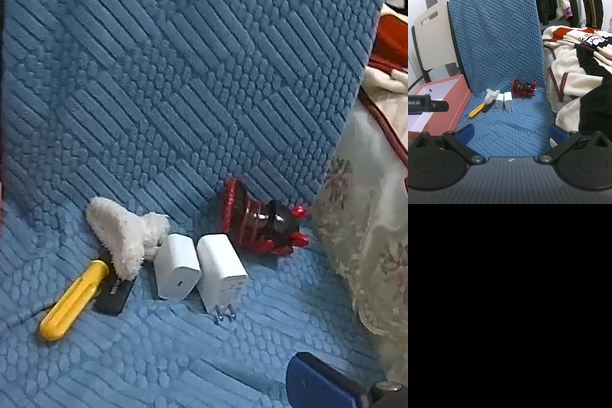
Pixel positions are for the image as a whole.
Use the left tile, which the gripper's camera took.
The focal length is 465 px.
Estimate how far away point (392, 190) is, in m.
0.417
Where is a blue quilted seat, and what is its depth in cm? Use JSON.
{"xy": [151, 355], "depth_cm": 37.7}
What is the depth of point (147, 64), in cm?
40.5
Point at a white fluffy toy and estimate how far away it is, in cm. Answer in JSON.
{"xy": [127, 239], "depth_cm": 41.5}
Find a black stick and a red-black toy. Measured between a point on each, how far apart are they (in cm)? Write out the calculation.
Black stick: pixel (113, 294), depth ≈ 40.9 cm
Red-black toy: pixel (258, 225), depth ≈ 45.9 cm
Gap across the image ≈ 15.7 cm
Depth gap = 45.9 − 40.9 = 5.0 cm
Total distance = √(gap across the image² + depth gap²) = √(15.7² + 5.0²) = 16.5 cm
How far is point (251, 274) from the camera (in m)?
0.465
